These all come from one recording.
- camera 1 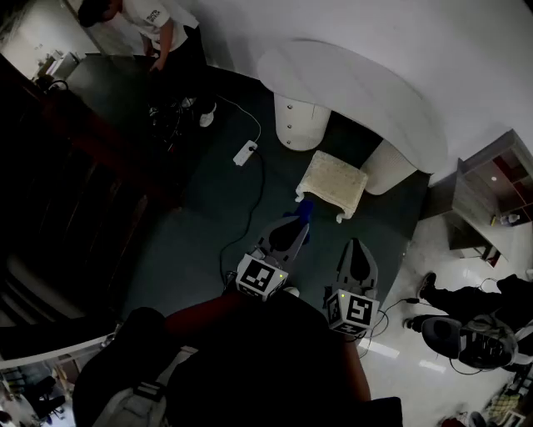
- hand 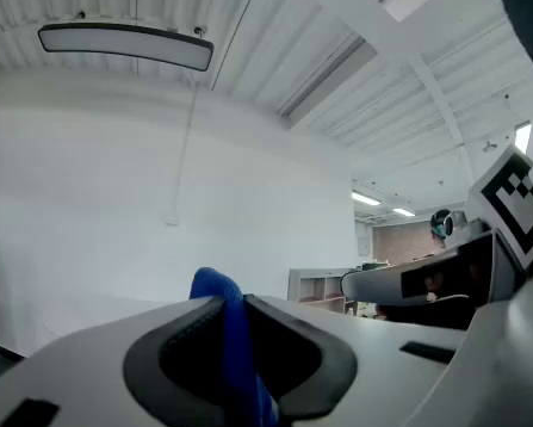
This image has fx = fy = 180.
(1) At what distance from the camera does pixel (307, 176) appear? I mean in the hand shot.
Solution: 6.0 ft
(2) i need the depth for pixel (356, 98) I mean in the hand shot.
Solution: 4.9 ft
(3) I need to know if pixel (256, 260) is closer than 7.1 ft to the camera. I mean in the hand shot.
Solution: Yes
